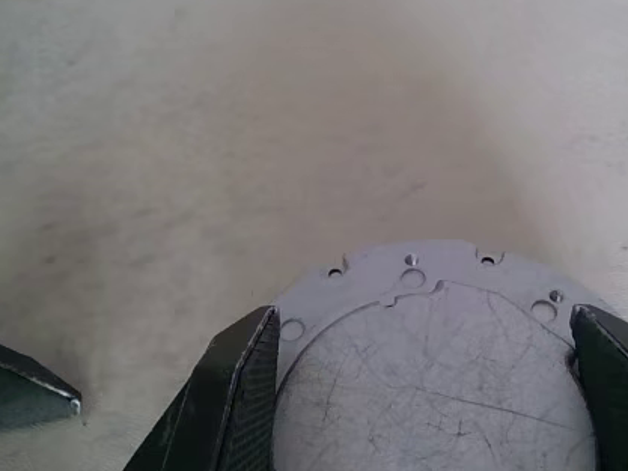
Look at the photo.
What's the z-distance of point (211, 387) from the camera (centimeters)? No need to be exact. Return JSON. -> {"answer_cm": 8}
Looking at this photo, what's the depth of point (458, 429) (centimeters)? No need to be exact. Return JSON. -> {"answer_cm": 9}
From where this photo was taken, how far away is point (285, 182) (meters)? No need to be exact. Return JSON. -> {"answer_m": 0.17}
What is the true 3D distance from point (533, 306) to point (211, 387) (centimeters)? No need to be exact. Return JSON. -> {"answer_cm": 6}
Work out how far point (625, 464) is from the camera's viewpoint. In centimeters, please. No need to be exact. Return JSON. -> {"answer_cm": 7}
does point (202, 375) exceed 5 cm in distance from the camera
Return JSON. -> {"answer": true}
